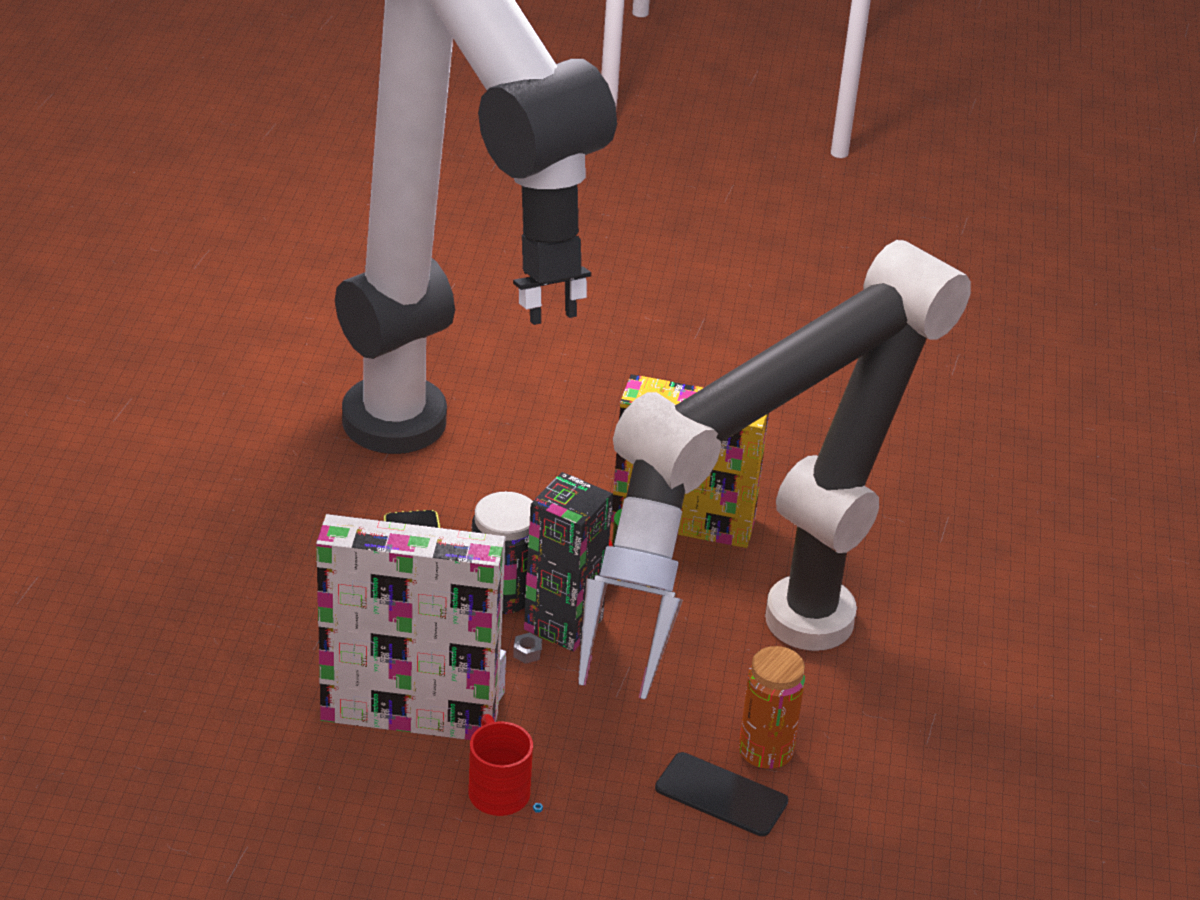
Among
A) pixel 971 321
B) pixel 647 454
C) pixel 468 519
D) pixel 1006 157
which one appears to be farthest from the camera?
pixel 1006 157

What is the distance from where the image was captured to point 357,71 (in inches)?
152.74

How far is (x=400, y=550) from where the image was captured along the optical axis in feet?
8.336

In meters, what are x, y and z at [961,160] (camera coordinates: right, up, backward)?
(0.583, 0.467, -3.770)

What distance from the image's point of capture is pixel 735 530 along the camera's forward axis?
2.982 metres

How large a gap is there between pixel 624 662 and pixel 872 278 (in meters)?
0.555

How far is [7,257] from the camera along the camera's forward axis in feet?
11.171

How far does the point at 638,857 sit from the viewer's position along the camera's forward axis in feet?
8.467

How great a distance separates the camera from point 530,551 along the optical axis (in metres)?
2.772

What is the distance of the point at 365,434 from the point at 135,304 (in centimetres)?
46.7

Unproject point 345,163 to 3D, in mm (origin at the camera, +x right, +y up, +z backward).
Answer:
(-398, 448, -3656)

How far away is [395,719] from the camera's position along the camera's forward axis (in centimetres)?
269.8

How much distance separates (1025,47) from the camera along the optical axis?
407.6cm

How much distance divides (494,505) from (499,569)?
285mm

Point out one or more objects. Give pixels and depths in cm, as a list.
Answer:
- mug [500,767]: 256.8 cm
- box [408,626]: 260.3 cm

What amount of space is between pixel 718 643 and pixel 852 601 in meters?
0.175

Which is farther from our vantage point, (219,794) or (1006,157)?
(1006,157)

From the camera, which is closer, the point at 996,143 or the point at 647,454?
the point at 647,454
